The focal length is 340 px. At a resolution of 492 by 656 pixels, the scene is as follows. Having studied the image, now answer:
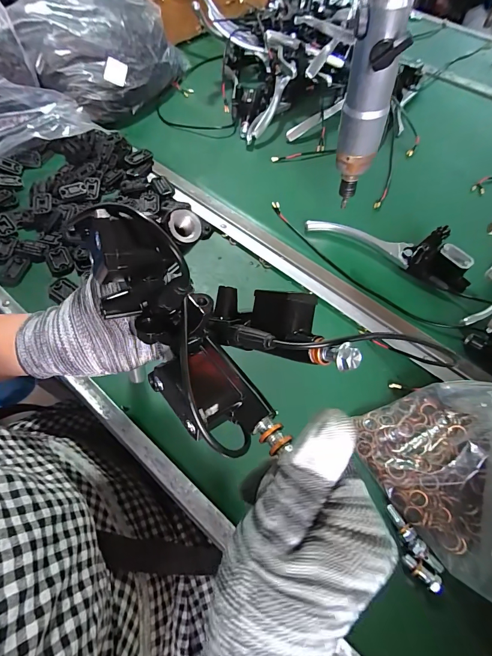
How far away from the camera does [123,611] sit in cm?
26.9

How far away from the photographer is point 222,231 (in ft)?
1.513

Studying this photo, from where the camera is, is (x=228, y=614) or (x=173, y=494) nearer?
(x=228, y=614)

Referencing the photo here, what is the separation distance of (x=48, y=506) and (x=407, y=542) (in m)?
0.276

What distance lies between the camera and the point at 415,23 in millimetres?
859

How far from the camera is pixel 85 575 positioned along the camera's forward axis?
0.677ft

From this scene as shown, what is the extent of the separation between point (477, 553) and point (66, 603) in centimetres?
30.3

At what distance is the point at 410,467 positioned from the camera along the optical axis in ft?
0.981

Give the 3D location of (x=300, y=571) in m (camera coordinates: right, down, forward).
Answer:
(0.021, 0.094, 0.131)

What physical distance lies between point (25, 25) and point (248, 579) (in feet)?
2.440

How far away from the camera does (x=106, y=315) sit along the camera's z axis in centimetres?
18.8

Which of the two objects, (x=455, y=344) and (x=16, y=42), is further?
(x=16, y=42)

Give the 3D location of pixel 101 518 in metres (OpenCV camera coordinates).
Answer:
(-0.133, 0.176, 0.310)

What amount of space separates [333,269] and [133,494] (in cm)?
35.4

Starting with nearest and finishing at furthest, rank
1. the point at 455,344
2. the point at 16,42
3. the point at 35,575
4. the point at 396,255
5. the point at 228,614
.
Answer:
the point at 228,614, the point at 35,575, the point at 455,344, the point at 396,255, the point at 16,42

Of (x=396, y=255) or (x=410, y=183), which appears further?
(x=410, y=183)

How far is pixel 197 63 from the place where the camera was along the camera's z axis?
0.711 meters

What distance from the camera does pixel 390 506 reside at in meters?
0.296

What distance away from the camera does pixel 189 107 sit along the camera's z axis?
0.634m

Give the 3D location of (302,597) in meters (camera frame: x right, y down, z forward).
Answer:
(0.022, 0.104, 0.129)

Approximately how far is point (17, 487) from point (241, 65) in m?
0.807

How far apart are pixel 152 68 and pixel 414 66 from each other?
49.6 cm

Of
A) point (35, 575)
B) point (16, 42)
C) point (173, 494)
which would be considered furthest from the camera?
point (16, 42)
